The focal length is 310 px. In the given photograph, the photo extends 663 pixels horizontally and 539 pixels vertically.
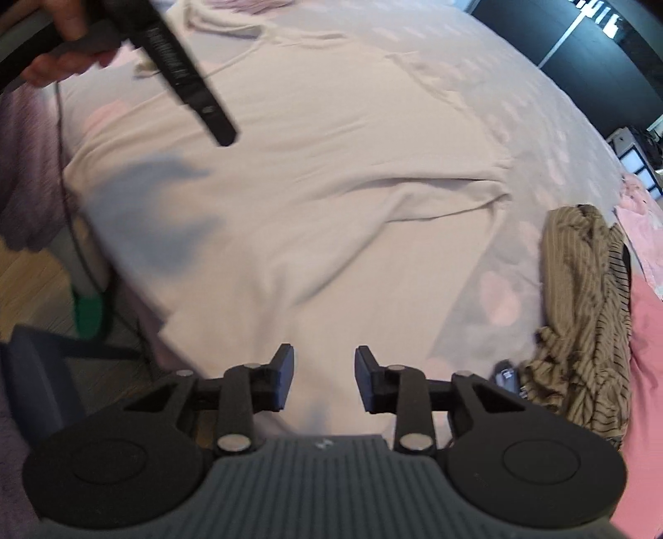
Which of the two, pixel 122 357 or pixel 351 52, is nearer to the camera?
pixel 351 52

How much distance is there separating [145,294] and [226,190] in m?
0.127

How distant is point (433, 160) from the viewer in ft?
1.267

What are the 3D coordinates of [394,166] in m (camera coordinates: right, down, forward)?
(0.083, -0.137, 0.355)

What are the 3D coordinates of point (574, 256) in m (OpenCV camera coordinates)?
(0.391, -0.037, 0.373)

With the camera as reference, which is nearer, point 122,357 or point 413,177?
point 413,177

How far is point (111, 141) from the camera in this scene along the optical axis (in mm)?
273

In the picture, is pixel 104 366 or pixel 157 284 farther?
pixel 104 366

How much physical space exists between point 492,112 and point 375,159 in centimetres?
41.1

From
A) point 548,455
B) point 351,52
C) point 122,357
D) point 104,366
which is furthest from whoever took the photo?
point 104,366

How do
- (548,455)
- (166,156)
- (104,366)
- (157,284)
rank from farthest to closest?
(104,366) → (166,156) → (157,284) → (548,455)

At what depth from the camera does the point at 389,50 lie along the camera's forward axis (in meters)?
0.507

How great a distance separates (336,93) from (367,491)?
458 millimetres

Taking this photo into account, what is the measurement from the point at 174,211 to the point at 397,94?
1.261 ft

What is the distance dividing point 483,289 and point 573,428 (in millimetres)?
315

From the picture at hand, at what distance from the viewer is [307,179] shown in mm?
316

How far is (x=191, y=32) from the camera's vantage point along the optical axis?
1.265 feet

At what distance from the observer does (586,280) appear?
1.154 ft

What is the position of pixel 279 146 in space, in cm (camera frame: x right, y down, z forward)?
(-5.1, -14.9, 32.4)

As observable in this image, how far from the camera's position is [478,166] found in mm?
408

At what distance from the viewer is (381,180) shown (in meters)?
0.347

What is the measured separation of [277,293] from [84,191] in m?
0.250

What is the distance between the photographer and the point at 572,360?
316 mm
